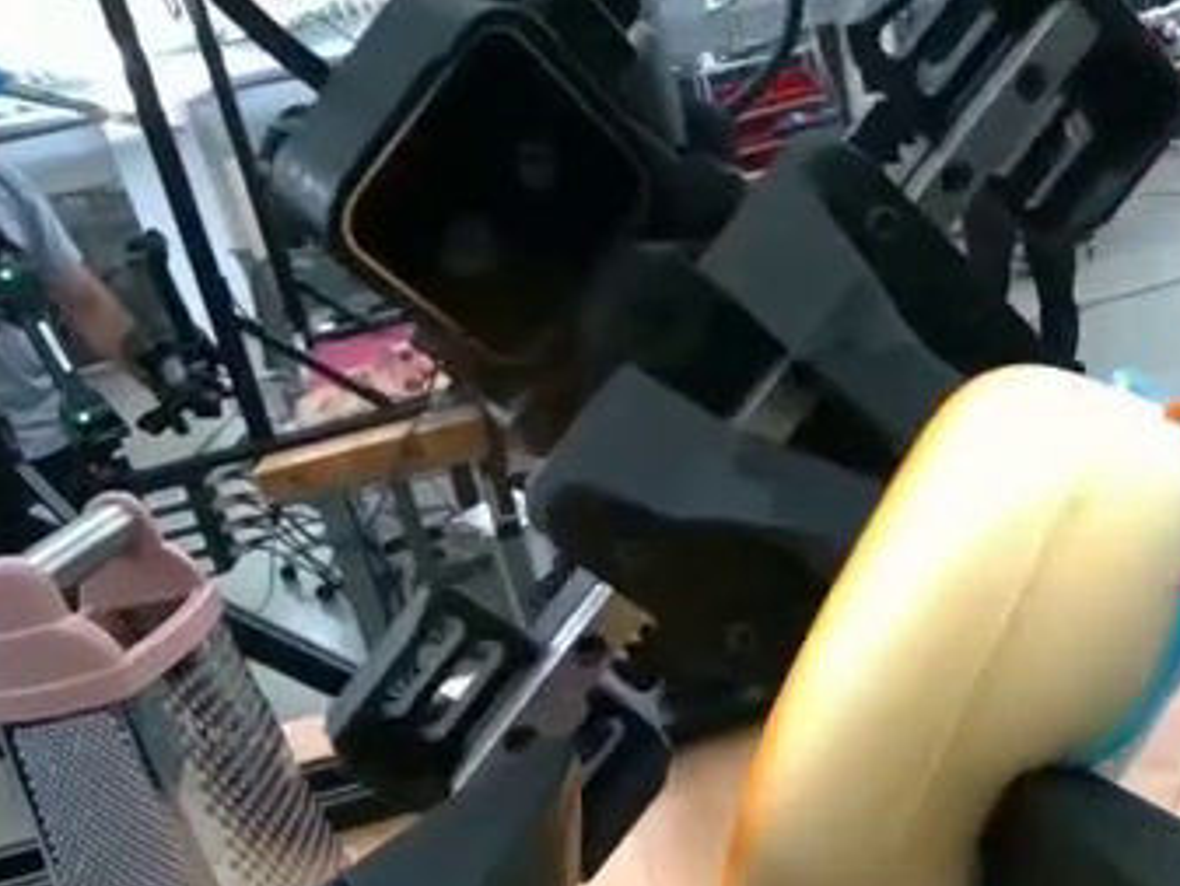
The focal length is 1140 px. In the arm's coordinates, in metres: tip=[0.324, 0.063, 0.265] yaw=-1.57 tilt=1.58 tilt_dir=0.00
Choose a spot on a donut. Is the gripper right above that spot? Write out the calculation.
Donut: at (978, 684)
Spot straight below the gripper: (798, 784)
Gap right in the picture ~ 0.017 m
Gap up in the picture ~ -0.008 m, after correcting for the viewing angle (in raw pixels, the point is above the landing spot)
Picture right, in the arm's axes = (cos(yaw), sin(yaw)) = (cos(-1.57), sin(-1.57)) = (0.001, -1.000)
Picture up, in the arm's axes = (-sin(yaw), cos(yaw)) = (1.000, 0.001)
Move = gap right * picture right + gap up * picture up = 0.017 * (0.001, -1.000) + (-0.008) * (1.000, 0.001) = (-0.008, -0.017) m
New position = tip + move = (0.324, 0.063) + (-0.008, -0.017) = (0.316, 0.046) m
Length of the move = sqrt((-0.008)**2 + (-0.017)**2) = 0.019 m
Lined up (within 0.02 m)? 0.019 < 0.02, so yes
